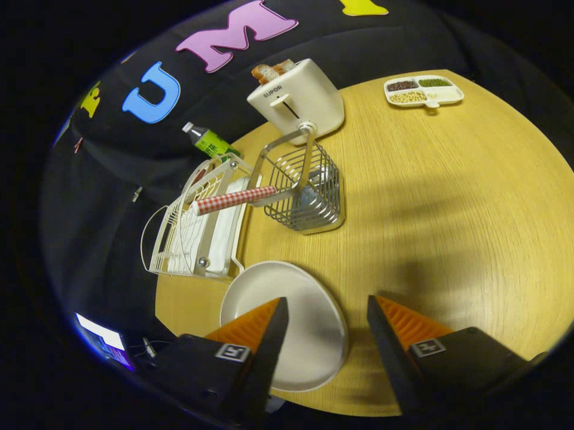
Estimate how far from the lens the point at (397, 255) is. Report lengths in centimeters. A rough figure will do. 17cm
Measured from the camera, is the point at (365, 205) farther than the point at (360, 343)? yep
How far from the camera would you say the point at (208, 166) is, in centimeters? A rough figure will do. 70cm
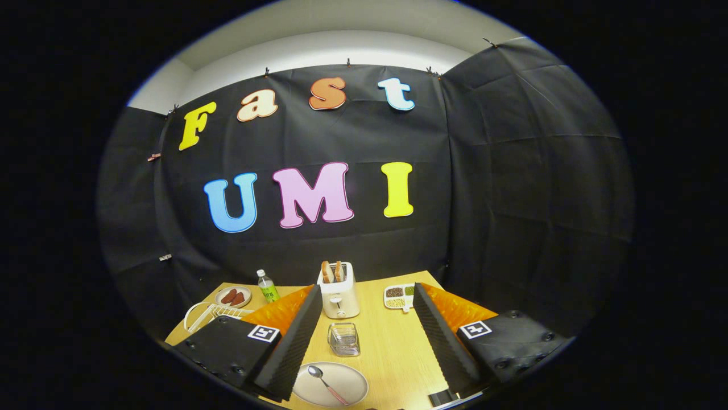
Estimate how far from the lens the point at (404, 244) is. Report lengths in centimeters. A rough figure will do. 95cm
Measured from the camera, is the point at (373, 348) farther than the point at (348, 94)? nope
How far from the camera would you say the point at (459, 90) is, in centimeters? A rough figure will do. 77cm
